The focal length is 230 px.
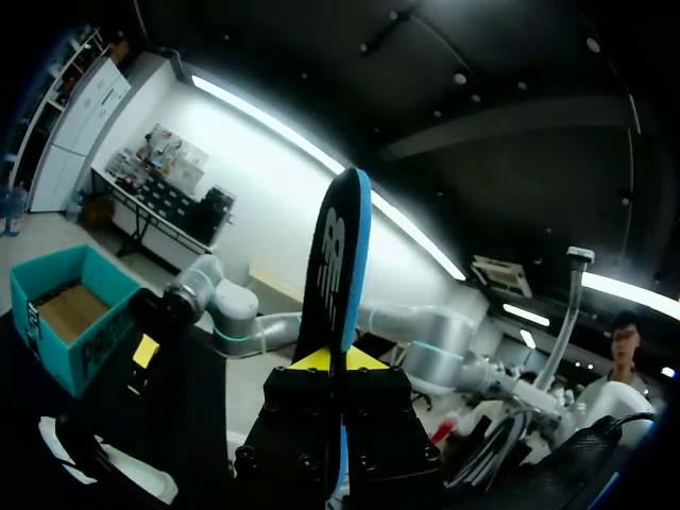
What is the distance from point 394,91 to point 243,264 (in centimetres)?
290.4

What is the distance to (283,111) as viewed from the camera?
99.19 inches

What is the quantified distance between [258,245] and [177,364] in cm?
255.4

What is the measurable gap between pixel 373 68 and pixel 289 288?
294.4 centimetres

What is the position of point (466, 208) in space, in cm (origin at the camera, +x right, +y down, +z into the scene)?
(207.8, -85.1, 319.7)

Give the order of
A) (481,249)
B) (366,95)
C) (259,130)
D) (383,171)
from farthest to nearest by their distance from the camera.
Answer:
(481,249) > (383,171) > (259,130) > (366,95)

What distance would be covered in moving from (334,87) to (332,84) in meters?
0.058

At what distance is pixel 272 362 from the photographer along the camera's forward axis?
2308mm

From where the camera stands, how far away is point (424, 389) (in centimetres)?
36.6

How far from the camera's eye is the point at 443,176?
2.899m

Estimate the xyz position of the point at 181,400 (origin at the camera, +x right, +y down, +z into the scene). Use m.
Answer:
(-0.419, 0.367, 0.393)

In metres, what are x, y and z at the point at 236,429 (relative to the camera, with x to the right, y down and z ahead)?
(-0.727, 1.185, 1.114)

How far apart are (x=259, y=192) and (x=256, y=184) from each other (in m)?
0.131

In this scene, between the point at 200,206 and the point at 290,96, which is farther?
the point at 290,96

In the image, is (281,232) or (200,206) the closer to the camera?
(200,206)

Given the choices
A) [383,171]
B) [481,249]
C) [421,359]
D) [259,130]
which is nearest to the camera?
[421,359]

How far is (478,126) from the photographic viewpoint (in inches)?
54.76

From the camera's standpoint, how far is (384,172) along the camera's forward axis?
10.612ft

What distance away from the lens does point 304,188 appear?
10.088 ft

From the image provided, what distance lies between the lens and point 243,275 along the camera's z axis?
2.913 m

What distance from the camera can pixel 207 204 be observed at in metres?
2.292

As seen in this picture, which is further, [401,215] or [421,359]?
[401,215]

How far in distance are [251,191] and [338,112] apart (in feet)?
5.580
